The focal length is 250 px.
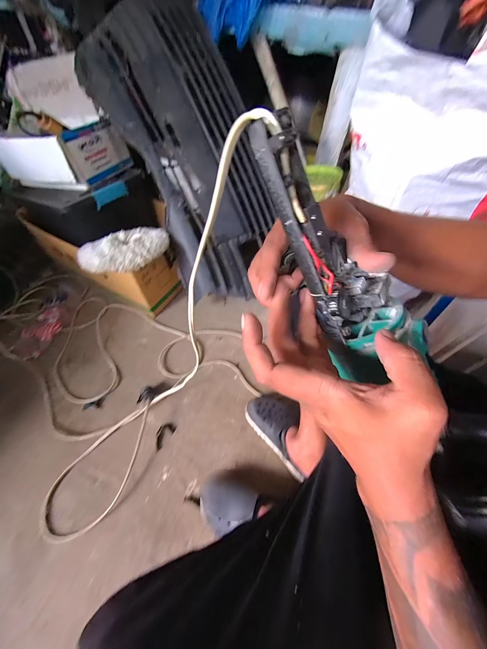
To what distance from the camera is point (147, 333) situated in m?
0.820

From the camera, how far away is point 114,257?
2.077 feet

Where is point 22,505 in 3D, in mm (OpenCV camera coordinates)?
(-513, 419, 570)

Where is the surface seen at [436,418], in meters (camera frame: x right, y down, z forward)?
(0.109, 0.053, 0.139)

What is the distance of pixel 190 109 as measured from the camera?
2.262 feet

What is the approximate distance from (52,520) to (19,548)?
3.05 inches

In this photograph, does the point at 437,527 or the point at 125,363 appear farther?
the point at 125,363

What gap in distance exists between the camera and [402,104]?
15.97 inches

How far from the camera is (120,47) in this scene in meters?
0.638

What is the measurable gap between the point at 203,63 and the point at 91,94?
33.0 centimetres

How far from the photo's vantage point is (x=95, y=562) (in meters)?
0.506

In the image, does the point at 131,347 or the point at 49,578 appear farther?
the point at 131,347

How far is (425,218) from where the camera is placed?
282 millimetres

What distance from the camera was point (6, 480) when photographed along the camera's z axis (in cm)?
58.9

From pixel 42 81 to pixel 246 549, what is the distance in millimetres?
1355

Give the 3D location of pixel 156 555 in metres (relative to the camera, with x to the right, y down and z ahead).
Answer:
(-0.181, 0.484, 0.514)

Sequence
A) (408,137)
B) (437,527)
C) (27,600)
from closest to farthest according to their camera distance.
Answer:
1. (437,527)
2. (408,137)
3. (27,600)

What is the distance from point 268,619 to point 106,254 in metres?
0.737

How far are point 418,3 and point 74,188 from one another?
32.41 inches

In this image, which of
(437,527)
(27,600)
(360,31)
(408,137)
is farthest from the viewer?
(360,31)

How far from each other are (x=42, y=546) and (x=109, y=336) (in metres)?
0.514

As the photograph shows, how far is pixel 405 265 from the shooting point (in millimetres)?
300

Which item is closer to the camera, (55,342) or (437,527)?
(437,527)
